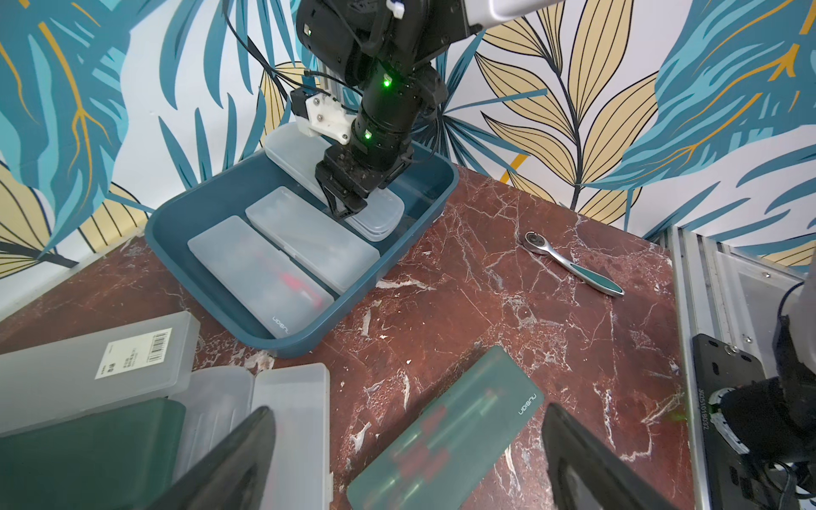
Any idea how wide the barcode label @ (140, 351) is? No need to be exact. 3 cm
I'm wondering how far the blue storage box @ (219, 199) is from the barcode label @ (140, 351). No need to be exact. 19 cm
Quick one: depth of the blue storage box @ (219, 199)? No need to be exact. 38 cm
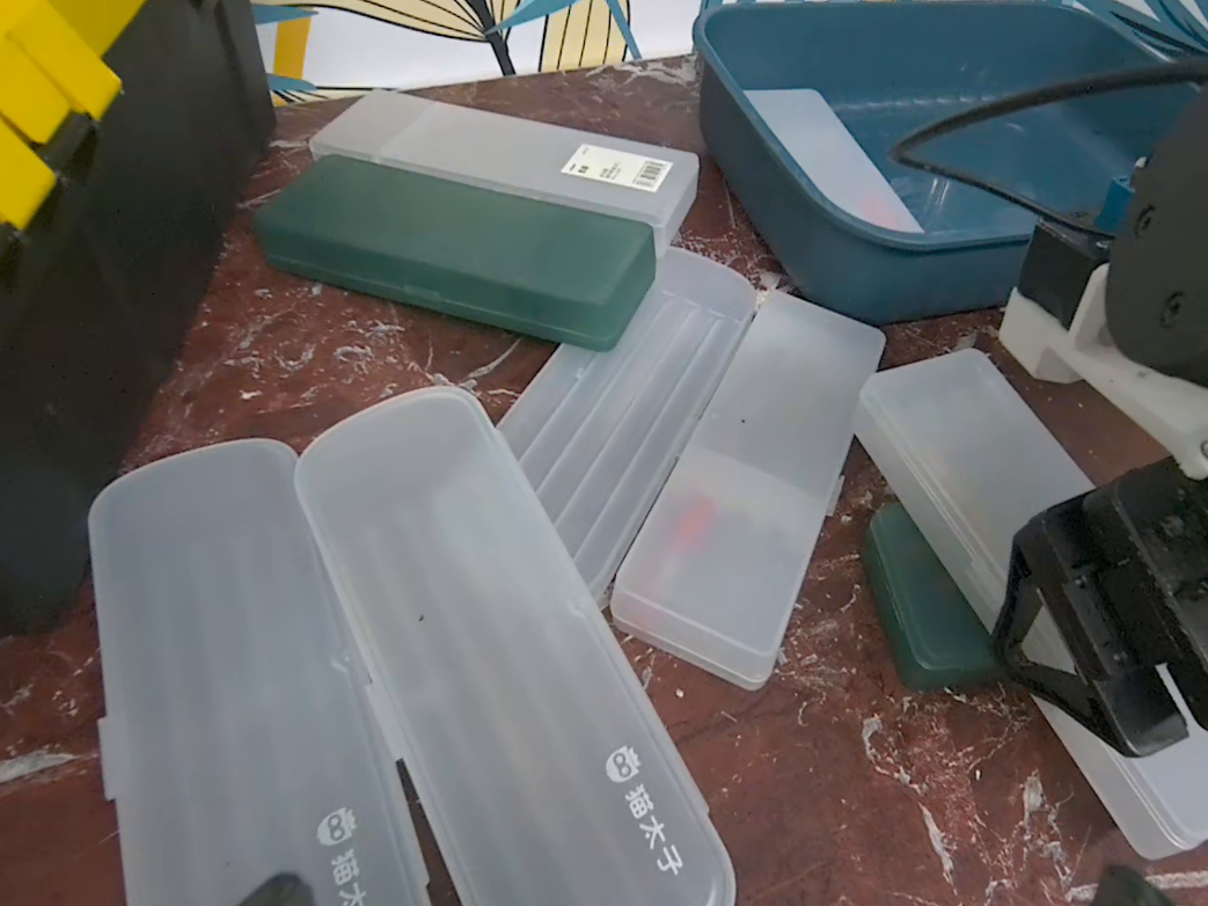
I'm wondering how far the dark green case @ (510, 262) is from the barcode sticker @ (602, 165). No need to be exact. 10 cm
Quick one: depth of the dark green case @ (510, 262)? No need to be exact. 37 cm
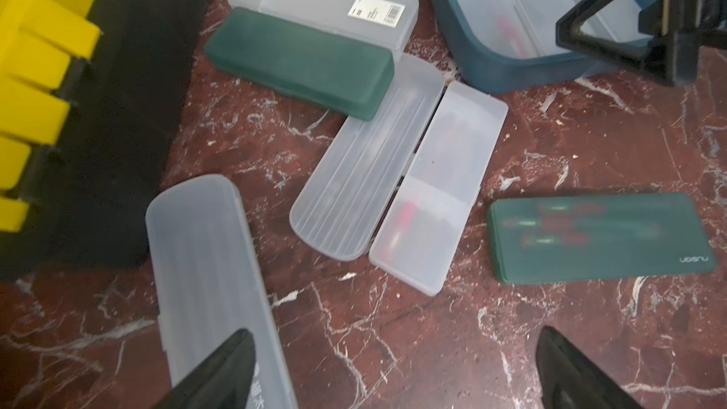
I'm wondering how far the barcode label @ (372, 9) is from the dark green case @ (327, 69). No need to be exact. 9 cm
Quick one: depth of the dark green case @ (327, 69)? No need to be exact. 30 cm
